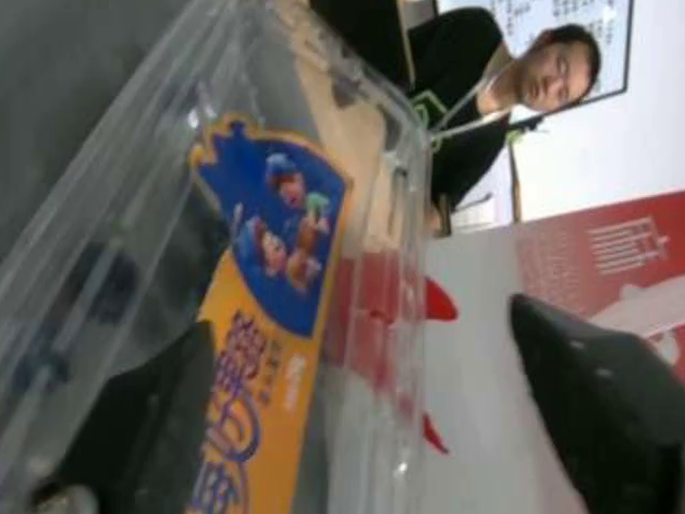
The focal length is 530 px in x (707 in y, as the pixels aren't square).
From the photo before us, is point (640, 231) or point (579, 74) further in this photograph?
point (579, 74)

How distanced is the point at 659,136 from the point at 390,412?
2.994m

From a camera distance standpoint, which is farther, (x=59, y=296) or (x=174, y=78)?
(x=174, y=78)

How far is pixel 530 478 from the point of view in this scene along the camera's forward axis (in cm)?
28.2

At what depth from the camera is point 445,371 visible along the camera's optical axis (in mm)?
329

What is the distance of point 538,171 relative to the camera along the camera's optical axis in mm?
2980

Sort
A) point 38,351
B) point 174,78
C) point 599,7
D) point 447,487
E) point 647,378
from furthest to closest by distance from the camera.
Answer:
point 599,7 > point 447,487 > point 174,78 > point 38,351 > point 647,378

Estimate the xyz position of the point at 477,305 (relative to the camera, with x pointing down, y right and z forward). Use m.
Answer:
(0.024, 0.087, 0.347)

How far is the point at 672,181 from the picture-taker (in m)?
2.969

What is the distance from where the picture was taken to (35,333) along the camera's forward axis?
141mm

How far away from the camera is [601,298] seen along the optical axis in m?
0.320

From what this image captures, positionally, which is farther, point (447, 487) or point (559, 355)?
point (447, 487)

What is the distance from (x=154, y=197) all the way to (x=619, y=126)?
9.948ft

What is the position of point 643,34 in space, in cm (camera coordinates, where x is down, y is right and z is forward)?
(-76.3, 137.7, 255.0)

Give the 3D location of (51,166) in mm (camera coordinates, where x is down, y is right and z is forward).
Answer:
(-21, -88, 158)

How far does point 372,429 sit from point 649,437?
0.242 meters

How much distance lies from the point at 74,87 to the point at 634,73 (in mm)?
2954

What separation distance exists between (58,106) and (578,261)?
29.8 centimetres

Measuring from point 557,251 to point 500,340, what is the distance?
6.2cm

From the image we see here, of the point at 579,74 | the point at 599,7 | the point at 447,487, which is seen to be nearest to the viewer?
the point at 447,487

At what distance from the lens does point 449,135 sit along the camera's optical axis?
1976mm

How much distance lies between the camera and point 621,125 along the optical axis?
9.195 feet

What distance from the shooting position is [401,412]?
325 millimetres
